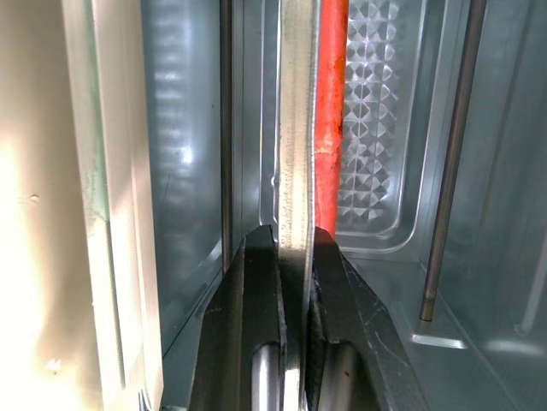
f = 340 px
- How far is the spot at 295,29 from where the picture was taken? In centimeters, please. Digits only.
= 6
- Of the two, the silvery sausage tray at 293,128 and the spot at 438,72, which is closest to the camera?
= silvery sausage tray at 293,128
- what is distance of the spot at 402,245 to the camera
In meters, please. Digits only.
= 0.33
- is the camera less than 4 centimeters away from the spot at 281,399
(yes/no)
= no
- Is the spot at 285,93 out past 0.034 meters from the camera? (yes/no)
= yes
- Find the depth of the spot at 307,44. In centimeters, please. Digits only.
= 6
